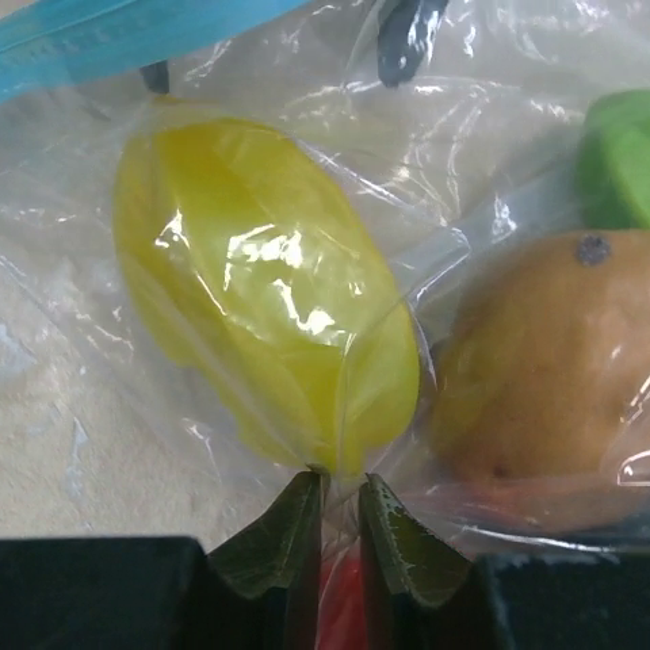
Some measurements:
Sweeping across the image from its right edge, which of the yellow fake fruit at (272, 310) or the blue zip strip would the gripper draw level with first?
The yellow fake fruit
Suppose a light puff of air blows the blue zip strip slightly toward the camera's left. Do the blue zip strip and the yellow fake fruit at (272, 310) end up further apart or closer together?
Further apart
